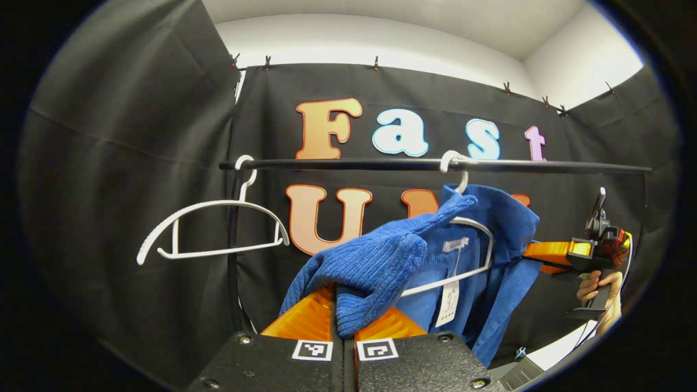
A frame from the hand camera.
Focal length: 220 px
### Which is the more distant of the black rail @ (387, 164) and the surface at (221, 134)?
The surface at (221, 134).

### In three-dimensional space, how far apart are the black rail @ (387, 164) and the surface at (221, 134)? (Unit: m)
Around 0.811 m.

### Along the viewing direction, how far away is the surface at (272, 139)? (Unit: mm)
Around 859 mm.

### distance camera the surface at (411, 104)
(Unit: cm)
Around 86.0 cm.

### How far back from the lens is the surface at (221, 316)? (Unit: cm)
Around 65.5 cm.

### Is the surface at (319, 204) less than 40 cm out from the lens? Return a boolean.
False

